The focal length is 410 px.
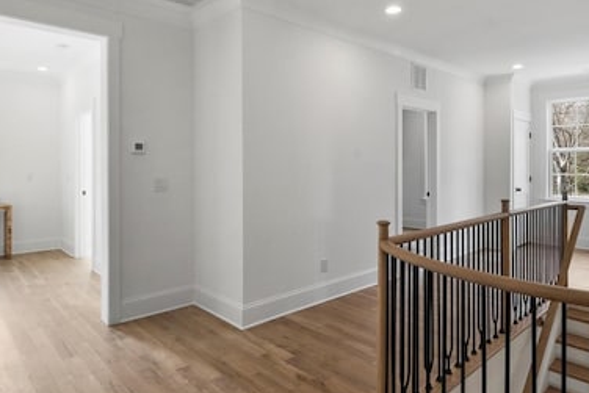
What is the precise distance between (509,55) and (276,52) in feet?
11.6

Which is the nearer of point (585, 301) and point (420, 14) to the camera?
point (585, 301)

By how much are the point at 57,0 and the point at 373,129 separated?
329 centimetres

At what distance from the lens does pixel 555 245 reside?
14.2ft

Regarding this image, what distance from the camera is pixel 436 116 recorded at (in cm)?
572

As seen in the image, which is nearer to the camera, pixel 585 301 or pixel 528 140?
pixel 585 301

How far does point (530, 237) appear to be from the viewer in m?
3.91

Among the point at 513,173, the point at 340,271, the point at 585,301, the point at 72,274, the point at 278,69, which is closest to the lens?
the point at 585,301

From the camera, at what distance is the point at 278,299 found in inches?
150

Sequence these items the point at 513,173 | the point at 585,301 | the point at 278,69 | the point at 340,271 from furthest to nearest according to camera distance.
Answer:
1. the point at 513,173
2. the point at 340,271
3. the point at 278,69
4. the point at 585,301

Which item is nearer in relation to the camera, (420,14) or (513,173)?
(420,14)

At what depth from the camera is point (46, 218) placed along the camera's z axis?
260 inches

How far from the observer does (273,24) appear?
11.9ft

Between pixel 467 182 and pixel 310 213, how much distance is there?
3.47 metres

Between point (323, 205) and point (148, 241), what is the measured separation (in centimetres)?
172

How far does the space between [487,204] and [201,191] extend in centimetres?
501

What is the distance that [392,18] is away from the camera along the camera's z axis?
397cm

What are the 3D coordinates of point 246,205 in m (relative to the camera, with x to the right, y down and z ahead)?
(-0.41, 0.07, 3.55)

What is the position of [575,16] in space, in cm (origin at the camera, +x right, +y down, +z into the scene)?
(279, -179, 390)

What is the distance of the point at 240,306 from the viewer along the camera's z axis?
357 centimetres

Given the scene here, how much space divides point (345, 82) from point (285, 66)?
870 mm

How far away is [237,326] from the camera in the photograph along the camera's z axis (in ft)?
11.8

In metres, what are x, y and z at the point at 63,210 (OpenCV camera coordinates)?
(-3.69, 0.20, 6.65)
